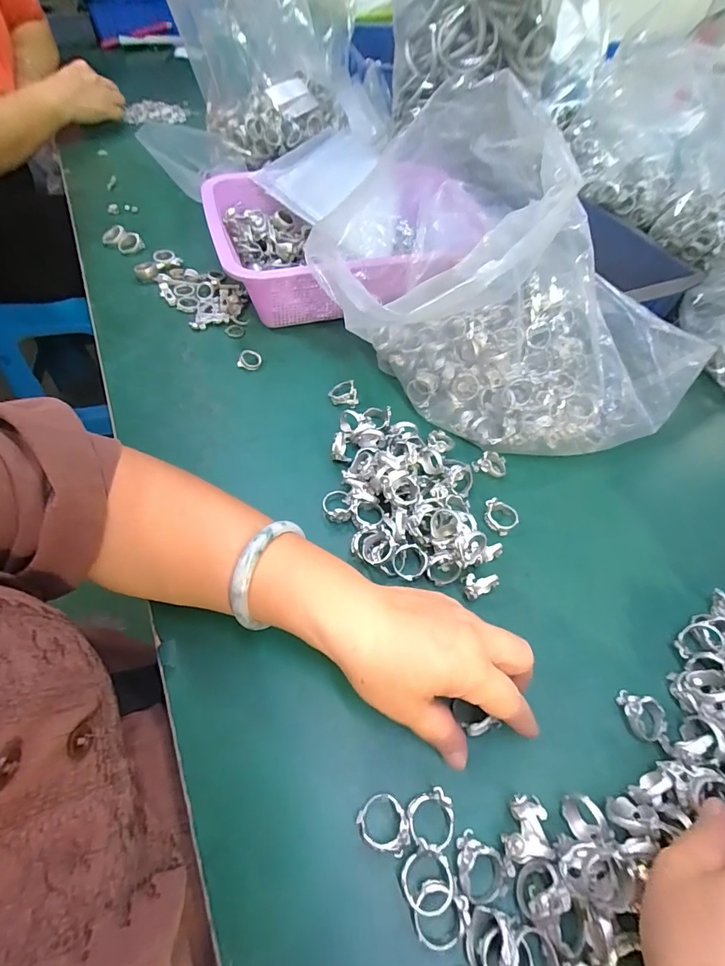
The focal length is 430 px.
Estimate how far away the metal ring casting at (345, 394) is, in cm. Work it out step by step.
Endpoints: (327, 394), (357, 394)
Physical span ≈ 2.9 cm
Span in pixels = 357 − 327 = 30 px
Distance from the camera = focal length × physical span ÷ span in pixels = 430 × 2.9 ÷ 30 = 41.6 cm
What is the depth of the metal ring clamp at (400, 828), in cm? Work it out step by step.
Endpoints: (383, 793), (383, 853)
Physical span ≈ 3.3 cm
Span in pixels = 853 − 793 = 60 px
Distance from the camera = focal length × physical span ÷ span in pixels = 430 × 3.3 ÷ 60 = 23.6 cm
